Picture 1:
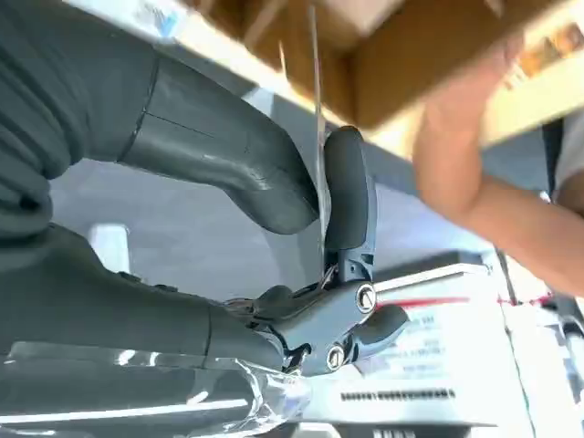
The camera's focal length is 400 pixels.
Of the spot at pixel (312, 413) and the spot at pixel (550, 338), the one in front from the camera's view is the spot at pixel (550, 338).
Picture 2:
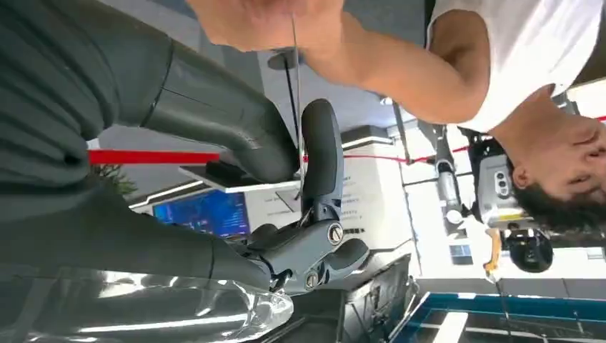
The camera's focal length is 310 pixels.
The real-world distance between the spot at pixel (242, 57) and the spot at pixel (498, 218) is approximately 150 cm.
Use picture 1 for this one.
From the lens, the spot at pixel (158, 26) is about 27 cm away.
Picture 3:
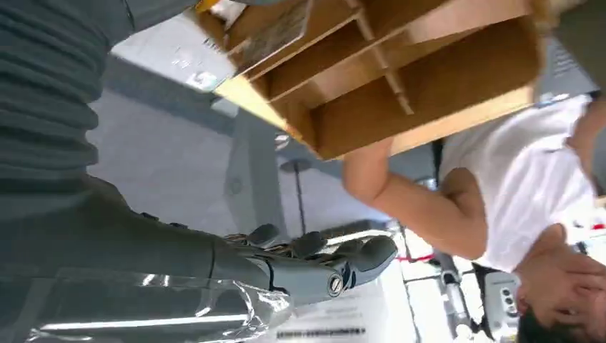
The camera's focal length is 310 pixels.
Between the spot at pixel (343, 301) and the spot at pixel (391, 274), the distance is 108 cm.
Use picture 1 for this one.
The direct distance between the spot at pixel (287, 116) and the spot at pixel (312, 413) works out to 728 cm.
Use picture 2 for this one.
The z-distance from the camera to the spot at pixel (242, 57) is 131 cm.
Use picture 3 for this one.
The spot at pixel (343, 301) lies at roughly 606 cm from the camera.
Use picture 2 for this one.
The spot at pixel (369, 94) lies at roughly 399 cm from the camera.
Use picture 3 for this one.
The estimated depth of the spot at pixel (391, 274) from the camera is 591 cm.
